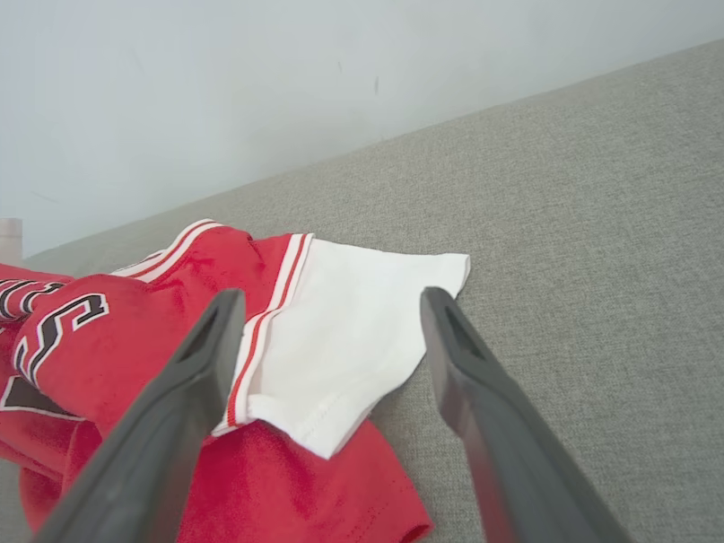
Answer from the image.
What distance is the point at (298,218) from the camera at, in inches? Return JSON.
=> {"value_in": 13.1}
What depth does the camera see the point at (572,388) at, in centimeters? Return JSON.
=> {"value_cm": 17.7}
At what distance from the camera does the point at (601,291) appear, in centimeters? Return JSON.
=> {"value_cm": 19.9}
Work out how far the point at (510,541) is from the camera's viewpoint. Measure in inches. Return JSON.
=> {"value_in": 2.5}
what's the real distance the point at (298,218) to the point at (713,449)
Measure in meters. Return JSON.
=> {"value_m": 0.267}
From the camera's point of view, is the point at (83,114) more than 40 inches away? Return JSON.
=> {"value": false}
